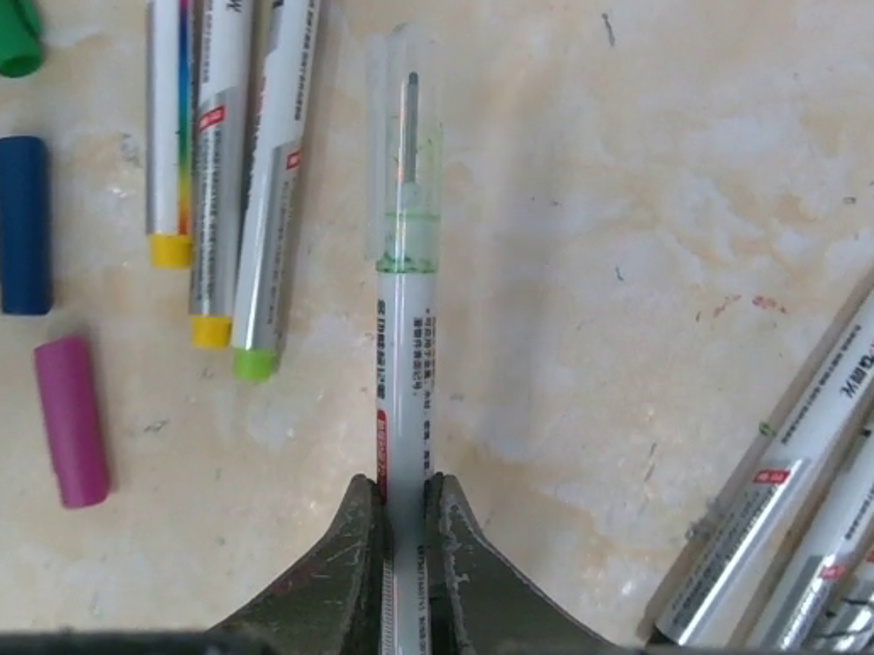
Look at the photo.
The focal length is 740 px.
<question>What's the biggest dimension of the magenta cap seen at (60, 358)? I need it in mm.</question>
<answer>41</answer>
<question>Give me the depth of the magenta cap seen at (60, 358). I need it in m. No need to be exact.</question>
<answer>0.17</answer>
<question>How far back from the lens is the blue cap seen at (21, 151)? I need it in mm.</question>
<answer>169</answer>
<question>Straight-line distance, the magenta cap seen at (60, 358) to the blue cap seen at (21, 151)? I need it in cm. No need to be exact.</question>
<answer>5</answer>
